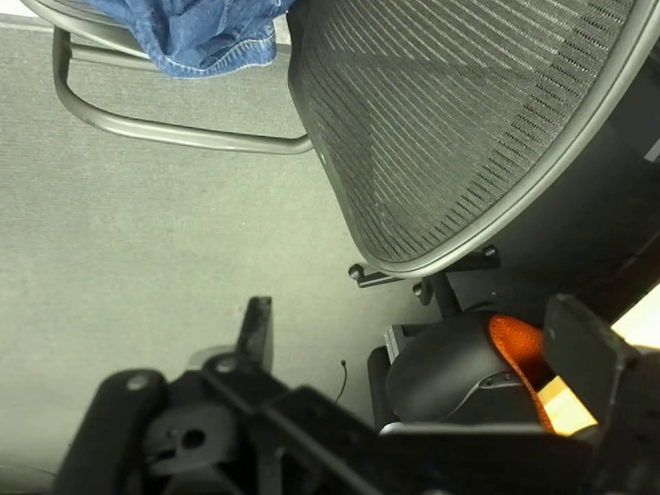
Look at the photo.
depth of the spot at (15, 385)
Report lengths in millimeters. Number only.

2392

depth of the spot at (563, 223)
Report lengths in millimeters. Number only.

1900

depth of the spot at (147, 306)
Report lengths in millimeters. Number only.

2080

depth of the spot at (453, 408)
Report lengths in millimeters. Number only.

1420

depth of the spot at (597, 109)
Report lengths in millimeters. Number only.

404

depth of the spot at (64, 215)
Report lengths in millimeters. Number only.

1651

